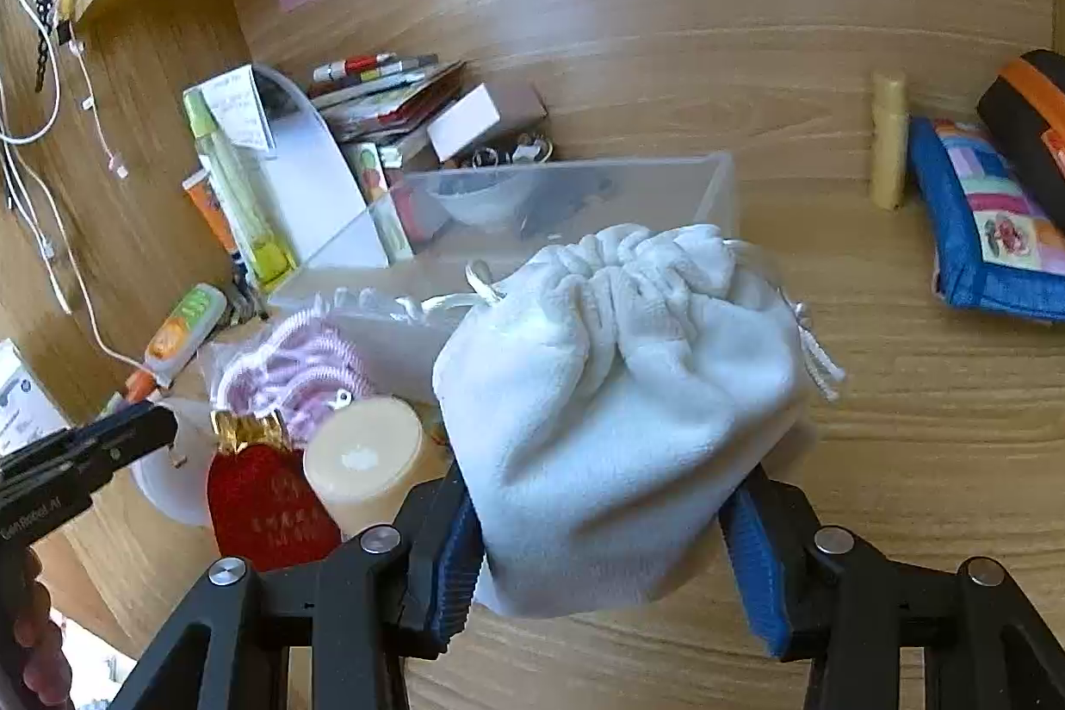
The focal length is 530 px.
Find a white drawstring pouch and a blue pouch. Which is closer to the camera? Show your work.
White drawstring pouch: pixel (628, 389), depth ≈ 8.5 cm
Blue pouch: pixel (1006, 226), depth ≈ 21.7 cm
Depths: 8.5 < 21.7
Answer: white drawstring pouch
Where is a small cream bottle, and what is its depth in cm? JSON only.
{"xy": [888, 139], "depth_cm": 31.7}
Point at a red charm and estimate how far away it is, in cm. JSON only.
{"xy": [265, 501], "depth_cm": 20.4}
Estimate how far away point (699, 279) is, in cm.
9.5
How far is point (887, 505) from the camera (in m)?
0.192
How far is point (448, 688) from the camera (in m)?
0.166
